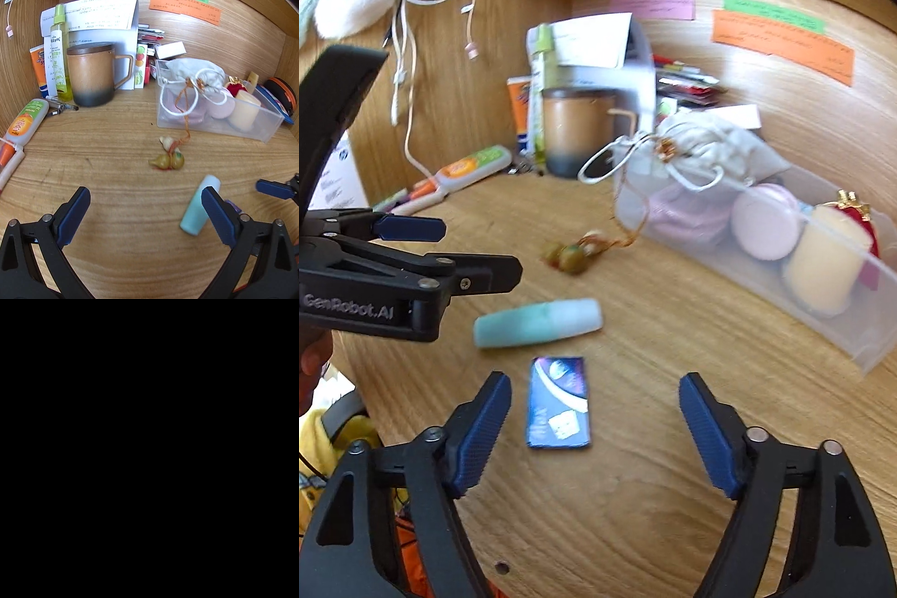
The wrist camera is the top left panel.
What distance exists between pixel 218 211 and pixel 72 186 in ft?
0.469

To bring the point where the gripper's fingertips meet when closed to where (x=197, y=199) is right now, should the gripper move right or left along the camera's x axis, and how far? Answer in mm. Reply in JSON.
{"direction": "right", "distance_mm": 53}

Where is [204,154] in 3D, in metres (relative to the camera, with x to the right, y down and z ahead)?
(0.079, 0.007, 0.192)

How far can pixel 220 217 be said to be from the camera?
0.245ft

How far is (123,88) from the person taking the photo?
30.0 cm

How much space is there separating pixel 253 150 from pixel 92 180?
26.9cm

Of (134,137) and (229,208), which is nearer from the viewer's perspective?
(229,208)

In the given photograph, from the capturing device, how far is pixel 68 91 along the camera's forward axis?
0.782 ft

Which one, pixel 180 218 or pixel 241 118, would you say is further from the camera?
pixel 241 118

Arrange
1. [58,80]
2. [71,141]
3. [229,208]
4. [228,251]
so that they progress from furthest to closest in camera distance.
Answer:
[58,80] → [71,141] → [228,251] → [229,208]

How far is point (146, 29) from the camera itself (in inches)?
9.19

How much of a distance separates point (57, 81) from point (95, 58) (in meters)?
0.109

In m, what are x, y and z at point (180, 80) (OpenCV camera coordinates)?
(0.044, -0.096, 0.176)

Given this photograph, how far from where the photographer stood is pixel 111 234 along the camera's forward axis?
0.111 m

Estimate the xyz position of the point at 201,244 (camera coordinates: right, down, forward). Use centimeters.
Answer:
(5.2, 9.3, 10.9)

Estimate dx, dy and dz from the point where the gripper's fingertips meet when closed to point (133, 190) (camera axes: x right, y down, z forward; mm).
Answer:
(-14, 10, 14)

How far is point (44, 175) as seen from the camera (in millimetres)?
138

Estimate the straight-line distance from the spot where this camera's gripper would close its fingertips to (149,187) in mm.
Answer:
20

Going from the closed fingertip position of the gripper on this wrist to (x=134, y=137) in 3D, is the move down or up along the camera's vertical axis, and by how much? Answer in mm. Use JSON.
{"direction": "up", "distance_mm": 51}

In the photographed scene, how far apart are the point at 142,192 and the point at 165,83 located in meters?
0.132

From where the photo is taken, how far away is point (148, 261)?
96 millimetres

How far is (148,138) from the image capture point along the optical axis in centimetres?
20.1

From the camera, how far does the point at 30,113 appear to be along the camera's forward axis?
175 mm

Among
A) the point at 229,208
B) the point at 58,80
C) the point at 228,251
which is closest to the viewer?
the point at 229,208

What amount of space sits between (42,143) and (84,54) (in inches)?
5.93

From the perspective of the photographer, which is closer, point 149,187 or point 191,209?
point 191,209

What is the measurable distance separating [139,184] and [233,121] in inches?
7.05
